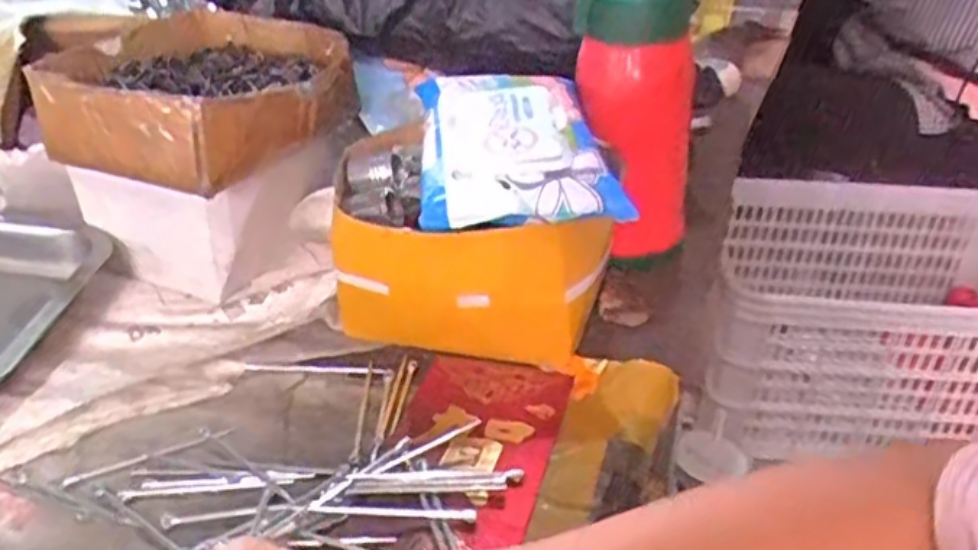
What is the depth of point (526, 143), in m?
0.474
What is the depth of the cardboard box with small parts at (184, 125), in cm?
56.7
